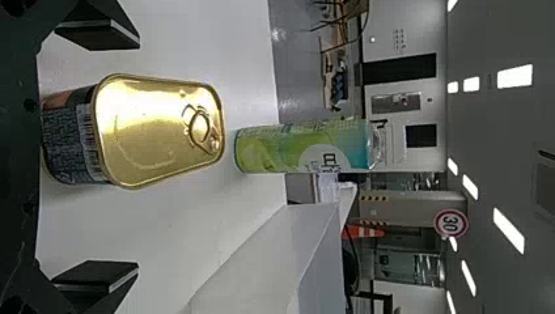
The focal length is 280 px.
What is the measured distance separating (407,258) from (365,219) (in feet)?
6.881

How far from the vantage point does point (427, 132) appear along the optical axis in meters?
8.160

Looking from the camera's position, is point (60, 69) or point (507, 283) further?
point (507, 283)

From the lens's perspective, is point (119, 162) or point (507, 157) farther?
point (507, 157)

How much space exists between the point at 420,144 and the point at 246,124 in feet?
29.533

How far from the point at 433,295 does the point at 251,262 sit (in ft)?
32.877

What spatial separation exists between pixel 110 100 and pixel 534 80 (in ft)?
16.377

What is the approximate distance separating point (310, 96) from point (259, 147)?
4.078 metres

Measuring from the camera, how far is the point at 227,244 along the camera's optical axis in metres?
0.311

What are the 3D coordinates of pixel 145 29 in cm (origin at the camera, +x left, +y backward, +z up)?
(10.0, -21.3, 9.6)

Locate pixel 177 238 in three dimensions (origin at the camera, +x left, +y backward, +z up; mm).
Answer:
(85, -238, -70)

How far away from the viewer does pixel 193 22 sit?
26.7 centimetres

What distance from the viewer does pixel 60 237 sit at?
6.07 inches

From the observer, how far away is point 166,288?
226 mm

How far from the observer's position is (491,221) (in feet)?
17.085

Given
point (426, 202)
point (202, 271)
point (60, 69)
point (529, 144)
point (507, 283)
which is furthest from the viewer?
point (426, 202)

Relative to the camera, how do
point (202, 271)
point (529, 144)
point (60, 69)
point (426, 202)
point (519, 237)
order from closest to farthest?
point (60, 69) < point (202, 271) < point (529, 144) < point (519, 237) < point (426, 202)

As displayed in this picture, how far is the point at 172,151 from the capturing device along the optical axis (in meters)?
0.165

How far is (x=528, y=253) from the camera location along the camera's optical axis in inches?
157.49

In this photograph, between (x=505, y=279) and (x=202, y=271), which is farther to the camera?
(x=505, y=279)

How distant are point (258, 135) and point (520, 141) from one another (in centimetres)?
513.9

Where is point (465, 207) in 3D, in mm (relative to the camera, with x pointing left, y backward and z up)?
(-4627, -6936, -1272)

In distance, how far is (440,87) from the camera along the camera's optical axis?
25.377 ft
